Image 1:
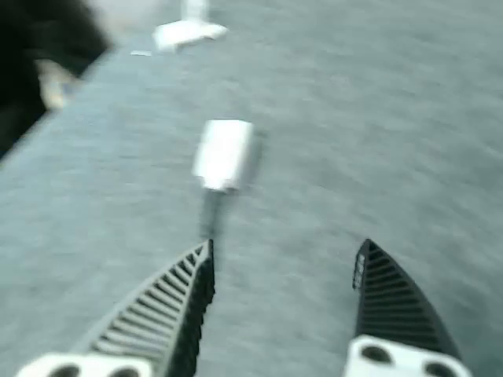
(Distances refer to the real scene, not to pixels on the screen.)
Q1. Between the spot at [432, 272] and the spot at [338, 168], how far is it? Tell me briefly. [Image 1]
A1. That's roughly 7.9cm.

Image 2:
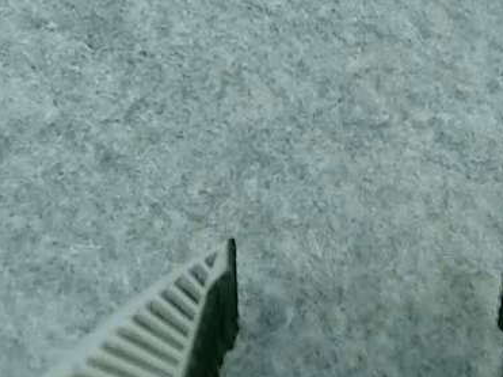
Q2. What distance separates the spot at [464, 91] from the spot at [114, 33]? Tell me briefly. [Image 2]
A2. About 12.5cm.

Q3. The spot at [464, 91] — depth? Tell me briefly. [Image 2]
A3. Estimated at 22.0cm.

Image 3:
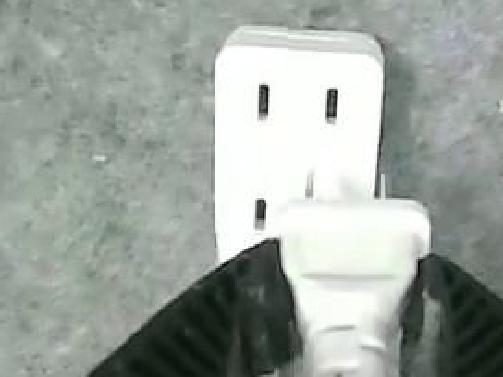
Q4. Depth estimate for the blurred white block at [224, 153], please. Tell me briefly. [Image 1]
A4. It's 24.5cm away.

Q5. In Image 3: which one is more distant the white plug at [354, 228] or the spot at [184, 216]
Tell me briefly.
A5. The spot at [184, 216] is more distant.

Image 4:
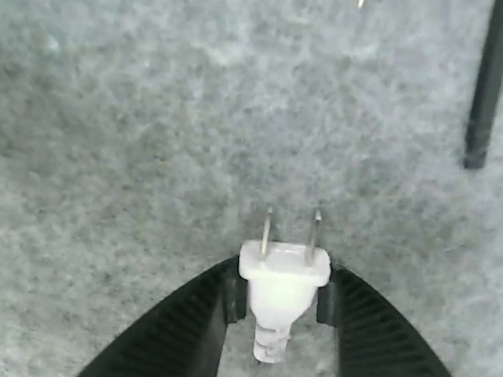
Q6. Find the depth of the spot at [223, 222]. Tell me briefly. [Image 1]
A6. Roughly 23.4cm.

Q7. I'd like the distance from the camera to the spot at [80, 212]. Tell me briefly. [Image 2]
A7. I'd say 16.8cm.

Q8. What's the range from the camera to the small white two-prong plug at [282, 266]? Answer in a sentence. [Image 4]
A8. The camera is 11.1cm from the small white two-prong plug at [282, 266].

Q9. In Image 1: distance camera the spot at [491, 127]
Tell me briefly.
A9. Maybe 20.4cm.

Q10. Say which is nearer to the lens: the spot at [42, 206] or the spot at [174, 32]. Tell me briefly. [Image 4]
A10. Pretty sure it's the spot at [174, 32].

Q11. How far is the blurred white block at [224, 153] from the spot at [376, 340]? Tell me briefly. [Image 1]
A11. About 18.4cm.

